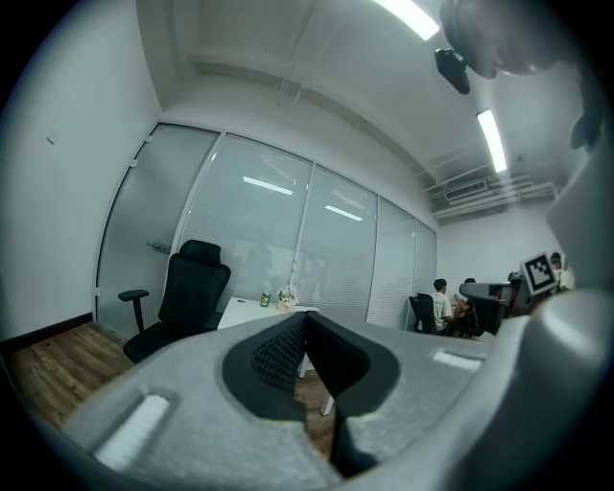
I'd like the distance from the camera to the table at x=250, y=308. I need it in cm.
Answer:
Approximately 93.9 cm.
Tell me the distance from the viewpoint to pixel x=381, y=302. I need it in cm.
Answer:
Pixel x=381, y=302 sits about 185.1 cm away.
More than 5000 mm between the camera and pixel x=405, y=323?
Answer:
no
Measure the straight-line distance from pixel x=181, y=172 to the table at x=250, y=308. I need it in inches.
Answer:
55.9 in
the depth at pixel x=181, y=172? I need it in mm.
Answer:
1048 mm, roughly.
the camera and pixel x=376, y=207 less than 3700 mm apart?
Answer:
yes
